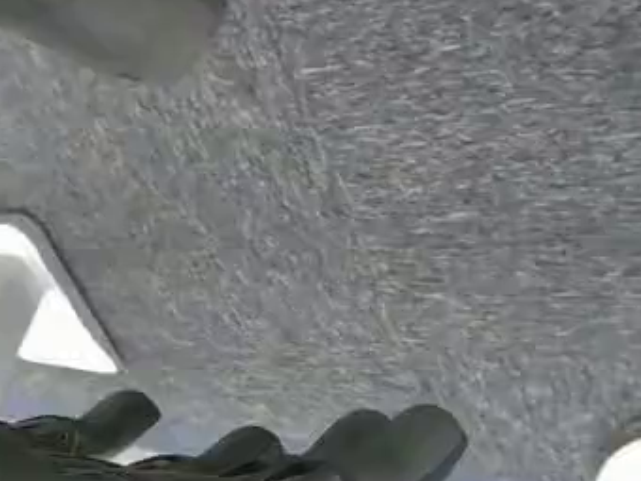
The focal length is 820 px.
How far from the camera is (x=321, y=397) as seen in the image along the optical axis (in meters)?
1.12

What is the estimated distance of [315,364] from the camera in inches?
42.68

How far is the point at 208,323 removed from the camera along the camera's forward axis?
1.13 metres

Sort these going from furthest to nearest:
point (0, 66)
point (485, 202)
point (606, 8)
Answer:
1. point (0, 66)
2. point (485, 202)
3. point (606, 8)

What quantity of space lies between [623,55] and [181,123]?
456 mm

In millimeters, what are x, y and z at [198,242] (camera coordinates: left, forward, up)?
(156, 1026, -3)

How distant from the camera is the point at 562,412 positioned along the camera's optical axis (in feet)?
3.08

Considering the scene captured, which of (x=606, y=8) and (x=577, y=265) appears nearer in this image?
(x=606, y=8)

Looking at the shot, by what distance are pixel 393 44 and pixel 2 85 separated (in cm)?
52.7

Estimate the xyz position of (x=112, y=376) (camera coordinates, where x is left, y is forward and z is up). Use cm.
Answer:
(35.4, 134.1, -23.0)

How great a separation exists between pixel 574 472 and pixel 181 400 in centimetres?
60.8

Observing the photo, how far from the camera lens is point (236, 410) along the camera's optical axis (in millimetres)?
1237

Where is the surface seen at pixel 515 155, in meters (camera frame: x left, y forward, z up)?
(-0.172, 0.762, 0.074)

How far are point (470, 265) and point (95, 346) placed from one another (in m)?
0.65

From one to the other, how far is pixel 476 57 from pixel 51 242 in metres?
0.71

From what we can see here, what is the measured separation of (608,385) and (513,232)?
0.21m

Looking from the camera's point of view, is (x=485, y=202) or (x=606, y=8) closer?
(x=606, y=8)

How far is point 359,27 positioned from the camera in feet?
2.44

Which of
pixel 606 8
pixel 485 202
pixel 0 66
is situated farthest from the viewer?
pixel 0 66

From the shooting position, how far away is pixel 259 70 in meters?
0.82

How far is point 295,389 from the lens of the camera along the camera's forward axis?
113.7 cm

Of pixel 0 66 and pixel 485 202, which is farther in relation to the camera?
pixel 0 66

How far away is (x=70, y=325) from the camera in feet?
4.04
